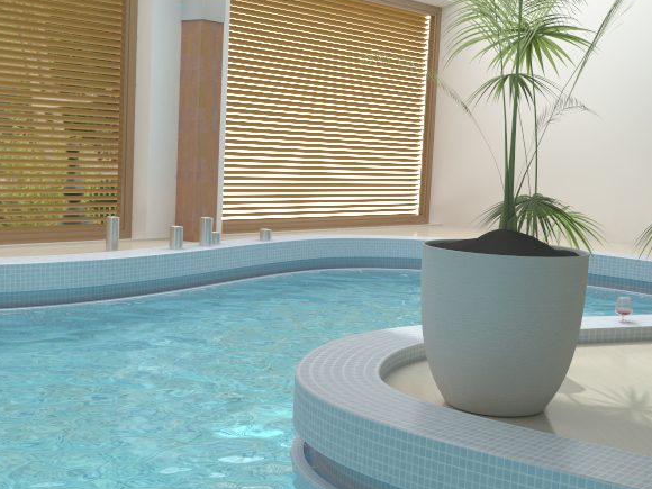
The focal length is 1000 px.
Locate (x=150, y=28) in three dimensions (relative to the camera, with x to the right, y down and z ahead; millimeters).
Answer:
(-1713, -2100, 9723)

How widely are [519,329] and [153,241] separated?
6674 mm

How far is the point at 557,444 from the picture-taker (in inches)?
128

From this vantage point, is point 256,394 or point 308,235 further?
point 308,235

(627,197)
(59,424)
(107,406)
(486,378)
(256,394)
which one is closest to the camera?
(486,378)

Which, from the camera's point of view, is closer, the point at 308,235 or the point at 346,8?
the point at 308,235

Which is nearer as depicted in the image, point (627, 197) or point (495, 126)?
point (627, 197)

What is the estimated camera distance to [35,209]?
19.2 meters

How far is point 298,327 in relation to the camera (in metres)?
6.99

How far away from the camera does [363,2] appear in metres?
13.0

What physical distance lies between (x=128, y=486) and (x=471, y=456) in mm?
1288

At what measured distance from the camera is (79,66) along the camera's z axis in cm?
963

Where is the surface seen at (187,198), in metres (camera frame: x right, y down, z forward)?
(-1.40, -0.46, 10.04)

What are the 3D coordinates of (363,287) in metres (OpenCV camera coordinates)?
(0.35, 0.40, 9.22)

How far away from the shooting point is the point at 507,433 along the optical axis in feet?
11.0

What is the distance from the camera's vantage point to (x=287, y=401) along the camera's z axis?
495 centimetres

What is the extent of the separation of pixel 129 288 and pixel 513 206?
15.3 feet

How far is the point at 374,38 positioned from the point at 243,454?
9925mm

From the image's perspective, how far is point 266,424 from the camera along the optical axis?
14.9 ft

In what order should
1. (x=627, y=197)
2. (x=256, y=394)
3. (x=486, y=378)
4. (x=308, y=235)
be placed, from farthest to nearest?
(x=627, y=197) > (x=308, y=235) > (x=256, y=394) > (x=486, y=378)

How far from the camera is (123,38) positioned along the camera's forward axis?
9.79m

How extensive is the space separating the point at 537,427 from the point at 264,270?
6.13 meters

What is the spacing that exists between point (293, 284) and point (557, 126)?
17.3 feet
